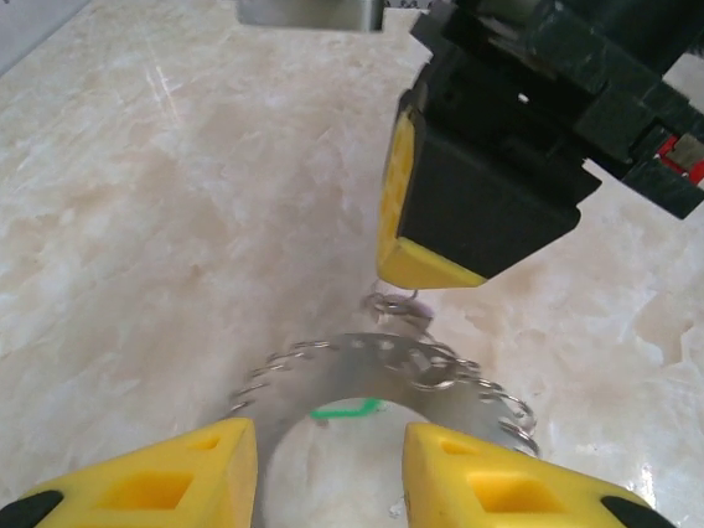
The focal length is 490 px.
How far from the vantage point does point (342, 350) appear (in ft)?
0.685

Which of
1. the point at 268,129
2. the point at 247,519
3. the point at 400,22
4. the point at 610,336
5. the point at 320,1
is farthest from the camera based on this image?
the point at 400,22

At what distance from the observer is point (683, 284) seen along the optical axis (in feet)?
0.978

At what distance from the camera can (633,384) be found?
10.33 inches

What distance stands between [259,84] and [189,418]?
12.70 inches

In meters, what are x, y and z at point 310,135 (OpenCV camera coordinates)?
(-0.035, -0.107, 0.408)

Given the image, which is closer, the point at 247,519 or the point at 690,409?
the point at 247,519

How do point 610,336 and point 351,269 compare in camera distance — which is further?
point 351,269

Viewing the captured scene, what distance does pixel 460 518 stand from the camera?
0.060m

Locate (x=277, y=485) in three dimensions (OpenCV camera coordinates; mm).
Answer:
(-38, 111, 241)

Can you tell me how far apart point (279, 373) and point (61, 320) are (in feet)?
0.615

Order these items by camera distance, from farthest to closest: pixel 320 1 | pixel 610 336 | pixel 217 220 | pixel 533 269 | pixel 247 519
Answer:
pixel 217 220 > pixel 533 269 > pixel 610 336 > pixel 320 1 > pixel 247 519

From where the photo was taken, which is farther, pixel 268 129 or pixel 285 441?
pixel 268 129

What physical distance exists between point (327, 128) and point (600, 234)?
0.224 metres

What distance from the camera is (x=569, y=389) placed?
26.3 centimetres

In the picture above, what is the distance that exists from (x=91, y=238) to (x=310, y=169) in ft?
0.569

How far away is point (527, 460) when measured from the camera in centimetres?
7.5

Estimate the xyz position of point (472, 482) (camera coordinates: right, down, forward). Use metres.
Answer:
(0.017, 0.031, 0.070)

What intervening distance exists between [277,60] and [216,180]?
17.5cm

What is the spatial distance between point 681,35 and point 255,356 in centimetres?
24.0

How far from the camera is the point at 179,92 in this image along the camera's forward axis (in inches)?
18.22

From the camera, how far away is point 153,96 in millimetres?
463

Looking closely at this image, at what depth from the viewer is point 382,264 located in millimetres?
178
